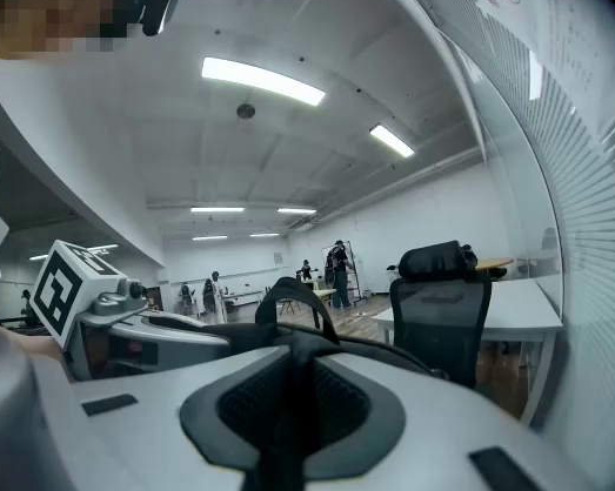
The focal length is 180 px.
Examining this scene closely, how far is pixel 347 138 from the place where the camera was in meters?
3.481

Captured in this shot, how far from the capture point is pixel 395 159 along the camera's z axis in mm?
3479

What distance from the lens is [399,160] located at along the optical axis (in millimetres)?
3426

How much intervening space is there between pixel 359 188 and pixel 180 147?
168.22 inches

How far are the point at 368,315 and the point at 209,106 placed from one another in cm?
457.6

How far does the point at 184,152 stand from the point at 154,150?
561 millimetres

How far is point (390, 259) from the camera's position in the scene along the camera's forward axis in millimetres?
4351

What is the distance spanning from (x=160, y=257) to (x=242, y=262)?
287.4cm

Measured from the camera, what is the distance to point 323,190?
558.8cm

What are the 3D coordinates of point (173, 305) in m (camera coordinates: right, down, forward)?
(-4.873, 2.127, 5.198)

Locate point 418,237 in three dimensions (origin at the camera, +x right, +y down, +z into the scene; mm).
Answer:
(2547, -212, 3771)

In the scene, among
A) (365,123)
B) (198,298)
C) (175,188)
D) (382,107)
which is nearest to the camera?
(382,107)

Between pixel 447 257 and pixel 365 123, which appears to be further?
pixel 365 123

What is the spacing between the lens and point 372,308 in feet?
12.284

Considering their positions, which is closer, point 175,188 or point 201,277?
point 175,188

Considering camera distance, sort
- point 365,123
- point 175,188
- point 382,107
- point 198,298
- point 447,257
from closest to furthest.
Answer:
point 447,257 < point 382,107 < point 365,123 < point 175,188 < point 198,298

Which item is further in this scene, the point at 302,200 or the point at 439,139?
the point at 302,200

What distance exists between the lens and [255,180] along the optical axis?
4.355 meters

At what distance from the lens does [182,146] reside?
264.1 centimetres

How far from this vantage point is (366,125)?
314.7 centimetres

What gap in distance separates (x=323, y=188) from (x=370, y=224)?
5.991 ft

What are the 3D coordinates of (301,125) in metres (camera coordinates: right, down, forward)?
(-0.085, -2.227, 2.974)

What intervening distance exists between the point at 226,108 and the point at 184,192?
2.606 meters
